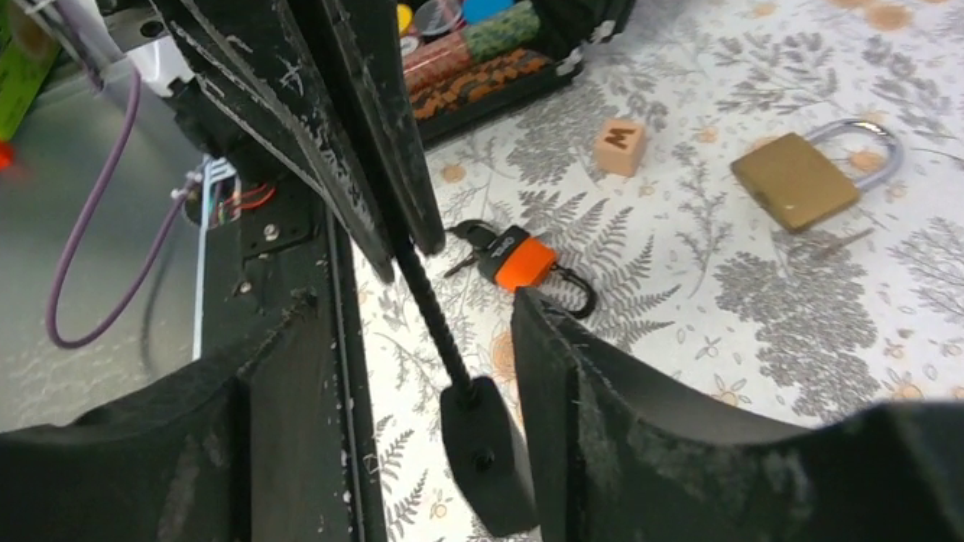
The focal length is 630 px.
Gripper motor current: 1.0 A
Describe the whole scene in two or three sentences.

A camera by a black gripper looks down at a pale surface printed with leaves and flowers, where two padlocks and a small lettered cube are lying. A dark container of colourful items sits at the top. On the left are a purple cable, some thin wires and black hardware over a greyish surface.

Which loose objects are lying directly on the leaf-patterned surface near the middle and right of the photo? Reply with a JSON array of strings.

["orange and black padlock with keys", "wooden cube with the letter M", "brass padlock with a silver shackle"]

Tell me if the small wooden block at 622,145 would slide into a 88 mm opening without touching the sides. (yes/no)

yes

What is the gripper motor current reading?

1.0 A

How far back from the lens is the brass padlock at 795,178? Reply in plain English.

Roughly 427 mm.

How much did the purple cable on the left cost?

The photo can't show what the cable cost.

